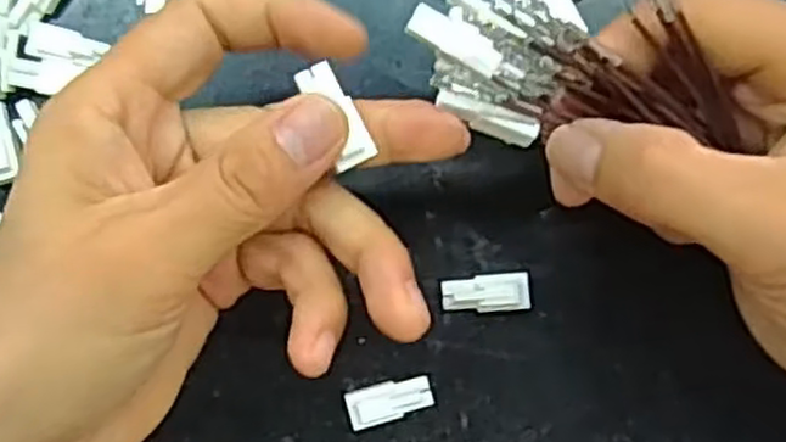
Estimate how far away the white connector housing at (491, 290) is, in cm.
26.3
